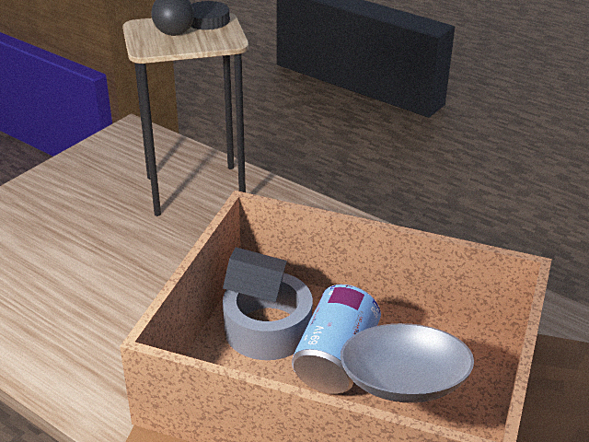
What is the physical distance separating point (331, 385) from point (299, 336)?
8.4 cm

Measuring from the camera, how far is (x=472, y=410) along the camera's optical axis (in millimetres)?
983

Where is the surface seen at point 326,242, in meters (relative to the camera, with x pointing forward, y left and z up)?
(1.104, -0.040, -0.027)

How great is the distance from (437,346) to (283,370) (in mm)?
184

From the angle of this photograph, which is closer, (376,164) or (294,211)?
(294,211)

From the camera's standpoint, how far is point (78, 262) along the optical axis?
1.194m

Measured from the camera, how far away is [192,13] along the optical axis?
3.798 feet

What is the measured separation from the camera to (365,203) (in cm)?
244.4

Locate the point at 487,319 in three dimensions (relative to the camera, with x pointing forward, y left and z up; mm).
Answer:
(1086, -240, -123)

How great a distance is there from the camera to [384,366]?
0.968m

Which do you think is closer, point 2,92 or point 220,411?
point 220,411

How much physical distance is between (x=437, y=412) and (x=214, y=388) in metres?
0.265

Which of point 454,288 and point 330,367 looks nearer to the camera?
point 330,367

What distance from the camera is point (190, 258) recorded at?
1011 mm

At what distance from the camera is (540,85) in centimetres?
301.6

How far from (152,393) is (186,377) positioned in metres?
0.059

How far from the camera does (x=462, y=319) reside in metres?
1.099
